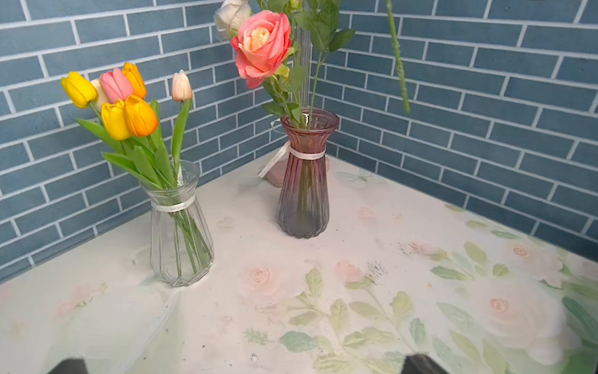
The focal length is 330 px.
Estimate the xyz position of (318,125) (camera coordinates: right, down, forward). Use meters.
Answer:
(0.029, -0.097, 0.570)

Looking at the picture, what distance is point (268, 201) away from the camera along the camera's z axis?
747mm

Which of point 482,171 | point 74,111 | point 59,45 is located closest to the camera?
point 59,45

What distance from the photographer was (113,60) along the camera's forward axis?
549 millimetres

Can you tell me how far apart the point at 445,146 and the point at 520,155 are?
13.2 cm

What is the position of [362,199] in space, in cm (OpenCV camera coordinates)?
(13.3, 2.5, 77.8)

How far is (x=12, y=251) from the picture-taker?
1.710 feet

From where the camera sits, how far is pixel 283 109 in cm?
52.7

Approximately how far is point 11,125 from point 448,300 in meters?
0.741

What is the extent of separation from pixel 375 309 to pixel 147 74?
22.45 inches

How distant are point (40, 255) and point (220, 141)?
0.455m

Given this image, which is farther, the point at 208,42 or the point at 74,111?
the point at 208,42

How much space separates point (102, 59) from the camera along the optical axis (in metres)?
0.532

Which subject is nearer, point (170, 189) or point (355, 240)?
point (170, 189)

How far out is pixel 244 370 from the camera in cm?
44.0

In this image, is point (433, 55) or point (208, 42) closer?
point (208, 42)

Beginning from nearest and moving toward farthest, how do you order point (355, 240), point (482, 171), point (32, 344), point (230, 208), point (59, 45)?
point (32, 344), point (59, 45), point (355, 240), point (230, 208), point (482, 171)

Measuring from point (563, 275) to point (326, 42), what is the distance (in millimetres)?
543

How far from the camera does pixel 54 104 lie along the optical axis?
1.622 feet

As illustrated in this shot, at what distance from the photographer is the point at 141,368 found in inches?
16.62

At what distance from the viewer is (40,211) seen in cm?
53.6

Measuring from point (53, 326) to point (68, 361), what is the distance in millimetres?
500

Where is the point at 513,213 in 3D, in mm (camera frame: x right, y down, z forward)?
(433, 48, 773)
